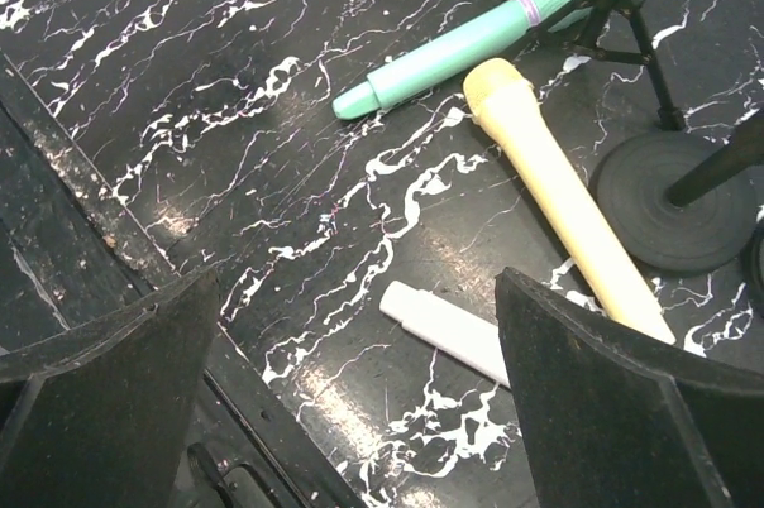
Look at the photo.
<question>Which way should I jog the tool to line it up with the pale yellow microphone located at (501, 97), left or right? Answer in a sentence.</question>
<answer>Relative to the end effector, the pale yellow microphone located at (501, 97) falls on the right.</answer>
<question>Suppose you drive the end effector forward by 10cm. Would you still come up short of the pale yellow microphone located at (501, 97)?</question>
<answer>Yes.</answer>
